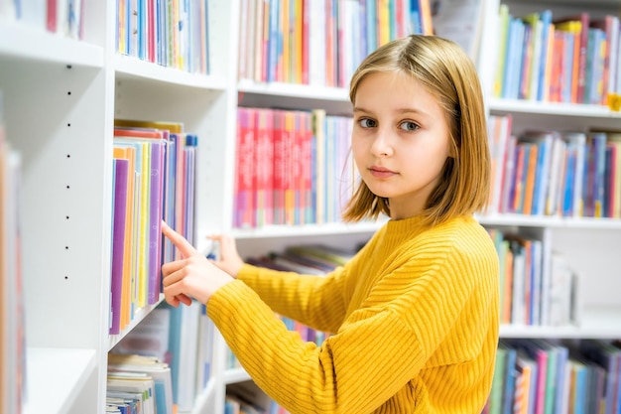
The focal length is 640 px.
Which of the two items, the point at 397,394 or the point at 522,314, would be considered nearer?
the point at 397,394

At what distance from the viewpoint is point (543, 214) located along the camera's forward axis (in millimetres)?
1923

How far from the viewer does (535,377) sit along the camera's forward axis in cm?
194

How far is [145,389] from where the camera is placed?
41.3 inches

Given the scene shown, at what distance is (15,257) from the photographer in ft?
1.71

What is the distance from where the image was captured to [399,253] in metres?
1.07

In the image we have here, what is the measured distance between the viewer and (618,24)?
1.89 metres

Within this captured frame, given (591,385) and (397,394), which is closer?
(397,394)

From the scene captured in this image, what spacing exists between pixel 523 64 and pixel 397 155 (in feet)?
3.23

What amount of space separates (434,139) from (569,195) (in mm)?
1033

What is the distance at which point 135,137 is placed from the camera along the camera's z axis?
1017 millimetres

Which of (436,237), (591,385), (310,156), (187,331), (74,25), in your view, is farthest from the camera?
(591,385)

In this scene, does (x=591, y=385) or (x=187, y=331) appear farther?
(x=591, y=385)

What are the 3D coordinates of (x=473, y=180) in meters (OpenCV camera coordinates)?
(0.28, -0.05, 1.10)

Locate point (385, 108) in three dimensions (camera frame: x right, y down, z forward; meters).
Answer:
(0.13, -0.16, 1.06)

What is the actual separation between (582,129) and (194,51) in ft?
4.75

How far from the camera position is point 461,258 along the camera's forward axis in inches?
38.7

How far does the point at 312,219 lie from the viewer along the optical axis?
5.53ft

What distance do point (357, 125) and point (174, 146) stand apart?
32 cm

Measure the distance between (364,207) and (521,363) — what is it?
3.03ft

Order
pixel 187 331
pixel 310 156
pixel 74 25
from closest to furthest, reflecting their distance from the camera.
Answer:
pixel 74 25 < pixel 187 331 < pixel 310 156

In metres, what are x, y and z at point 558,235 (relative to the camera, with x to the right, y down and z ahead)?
(0.87, 0.10, 2.23)

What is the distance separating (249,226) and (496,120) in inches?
31.7
